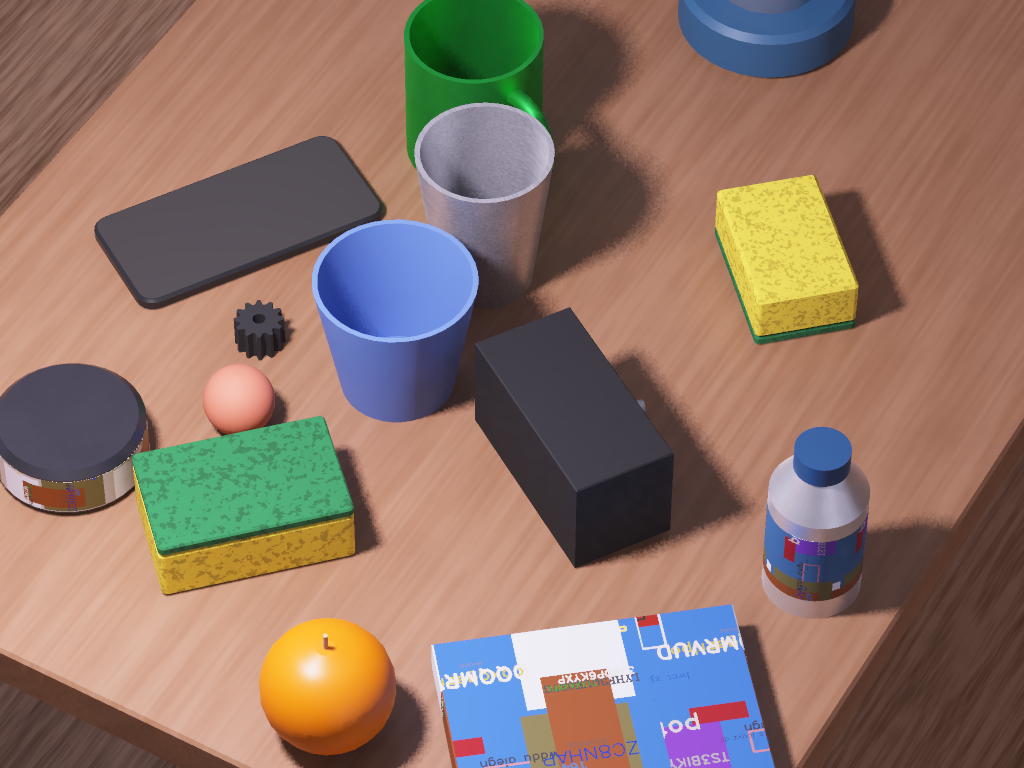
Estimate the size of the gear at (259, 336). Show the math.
True size ≈ 3.4 cm
Endpoints: (259, 300), (259, 359)
Size in pixels = 359 − 300 = 59 px
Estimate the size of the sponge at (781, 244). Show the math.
True size ≈ 9.5 cm
Endpoints: (759, 184), (814, 334)
Size in pixels = √((814 − 759)² + (334 − 184)²) = 160 px
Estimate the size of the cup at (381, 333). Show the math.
True size ≈ 10.9 cm
Endpoints: (362, 413), (409, 221)
Size in pixels = √((409 − 362)² + (413 − 221)²) = 198 px
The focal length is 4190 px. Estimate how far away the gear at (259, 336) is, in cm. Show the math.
Depth = focal length × true size ÷ size in pixels = 4190 × 3.4 ÷ 59 = 241.5 cm
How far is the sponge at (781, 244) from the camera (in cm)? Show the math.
Depth = focal length × true size ÷ size in pixels = 4190 × 9.5 ÷ 160 = 248.8 cm
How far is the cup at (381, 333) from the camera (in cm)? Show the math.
Depth = focal length × true size ÷ size in pixels = 4190 × 10.9 ÷ 198 = 230.7 cm
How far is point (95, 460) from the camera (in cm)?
225.6
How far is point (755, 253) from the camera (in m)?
2.36
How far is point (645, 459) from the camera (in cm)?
221.8
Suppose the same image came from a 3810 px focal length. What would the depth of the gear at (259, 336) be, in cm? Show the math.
Depth = focal length × true size ÷ size in pixels = 3810 × 3.4 ÷ 59 = 219.6 cm
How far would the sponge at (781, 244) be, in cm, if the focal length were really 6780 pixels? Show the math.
Depth = focal length × true size ÷ size in pixels = 6780 × 9.5 ÷ 160 = 402.6 cm
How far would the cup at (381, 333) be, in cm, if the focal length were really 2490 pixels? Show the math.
Depth = focal length × true size ÷ size in pixels = 2490 × 10.9 ÷ 198 = 137.1 cm
